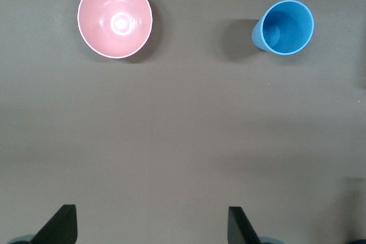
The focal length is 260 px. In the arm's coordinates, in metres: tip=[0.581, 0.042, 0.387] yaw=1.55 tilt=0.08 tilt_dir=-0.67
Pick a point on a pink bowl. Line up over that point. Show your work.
Pink bowl: pixel (114, 17)
Going straight down, the gripper lands at: (173, 113)
Offset right in the picture: about -0.112 m
Offset up in the picture: about 0.191 m
Picture right, in the arm's axes = (cos(yaw), sin(yaw)) = (cos(1.55), sin(1.55)) = (0.021, 1.000)
Picture up, in the arm's axes = (-sin(yaw), cos(yaw)) = (-1.000, 0.021)
Move = offset right * picture right + offset up * picture up = -0.112 * (0.021, 1.000) + 0.191 * (-1.000, 0.021) = (-0.193, -0.108) m
New position = tip + move = (0.581, 0.042) + (-0.193, -0.108) = (0.388, -0.066) m
Distance to move = sqrt((-0.193)^2 + (-0.108)^2) = 0.221 m
Lined up to begin with (within 0.02 m)? 0.221 >= 0.02, so no
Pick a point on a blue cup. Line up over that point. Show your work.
Blue cup: pixel (284, 27)
Going straight down, the gripper lands at: (173, 113)
Offset right in the picture: about 0.209 m
Offset up in the picture: about 0.164 m
Picture right, in the arm's axes = (cos(yaw), sin(yaw)) = (cos(1.55), sin(1.55)) = (0.021, 1.000)
Picture up, in the arm's axes = (-sin(yaw), cos(yaw)) = (-1.000, 0.021)
Move = offset right * picture right + offset up * picture up = 0.209 * (0.021, 1.000) + 0.164 * (-1.000, 0.021) = (-0.160, 0.212) m
New position = tip + move = (0.581, 0.042) + (-0.160, 0.212) = (0.421, 0.254) m
Distance to move = sqrt((-0.160)^2 + 0.212^2) = 0.266 m
Lined up to begin with (within 0.02 m)? 0.266 >= 0.02, so no
